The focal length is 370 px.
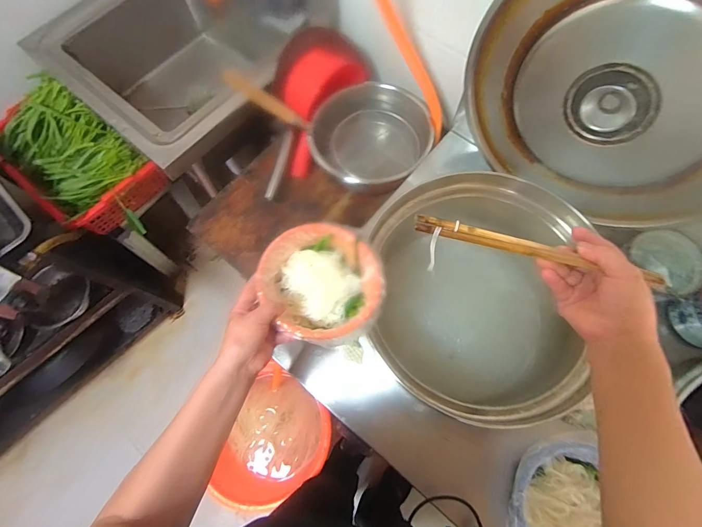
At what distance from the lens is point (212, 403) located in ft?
1.520

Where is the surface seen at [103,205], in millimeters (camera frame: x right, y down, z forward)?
(-677, -159, 1014)

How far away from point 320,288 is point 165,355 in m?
1.338

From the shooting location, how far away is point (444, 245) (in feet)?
2.850

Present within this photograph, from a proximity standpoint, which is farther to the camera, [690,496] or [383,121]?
[383,121]

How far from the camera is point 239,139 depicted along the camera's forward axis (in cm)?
101.3

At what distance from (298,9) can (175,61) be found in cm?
49.3

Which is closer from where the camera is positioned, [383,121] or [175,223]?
[383,121]

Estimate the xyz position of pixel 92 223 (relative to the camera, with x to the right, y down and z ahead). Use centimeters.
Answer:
(-70.7, -11.1, 101.4)

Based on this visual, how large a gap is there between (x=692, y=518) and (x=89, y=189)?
4.277 feet

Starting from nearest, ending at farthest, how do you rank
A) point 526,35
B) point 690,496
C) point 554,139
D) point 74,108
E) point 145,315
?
point 690,496 → point 526,35 → point 554,139 → point 74,108 → point 145,315

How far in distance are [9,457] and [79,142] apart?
1384mm

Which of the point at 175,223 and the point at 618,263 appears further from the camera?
the point at 175,223

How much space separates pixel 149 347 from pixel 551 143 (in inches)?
65.25

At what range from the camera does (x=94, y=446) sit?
1624mm

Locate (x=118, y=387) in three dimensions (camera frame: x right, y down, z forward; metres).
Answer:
(-1.011, 0.541, 1.613)

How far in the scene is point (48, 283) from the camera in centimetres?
116.1

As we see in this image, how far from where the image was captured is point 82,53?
1.067 m

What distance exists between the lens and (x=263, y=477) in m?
1.197

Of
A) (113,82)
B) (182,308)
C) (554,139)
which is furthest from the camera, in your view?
(182,308)

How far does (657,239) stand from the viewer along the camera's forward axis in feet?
2.249

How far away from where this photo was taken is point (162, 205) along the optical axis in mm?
1331

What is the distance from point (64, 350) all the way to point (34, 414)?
49.4 cm
